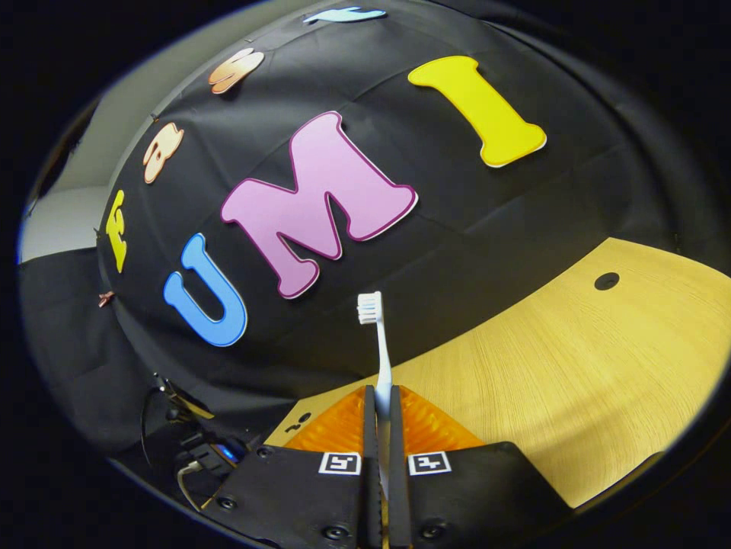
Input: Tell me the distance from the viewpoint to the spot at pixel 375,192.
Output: Estimated at 0.420 m.
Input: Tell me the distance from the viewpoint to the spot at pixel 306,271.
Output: Estimated at 0.496 m.
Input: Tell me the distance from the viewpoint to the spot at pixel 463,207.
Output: Estimated at 0.398 m.
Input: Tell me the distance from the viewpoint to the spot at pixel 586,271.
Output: Estimated at 0.343 m.
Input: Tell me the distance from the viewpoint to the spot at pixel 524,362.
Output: Estimated at 0.301 m.
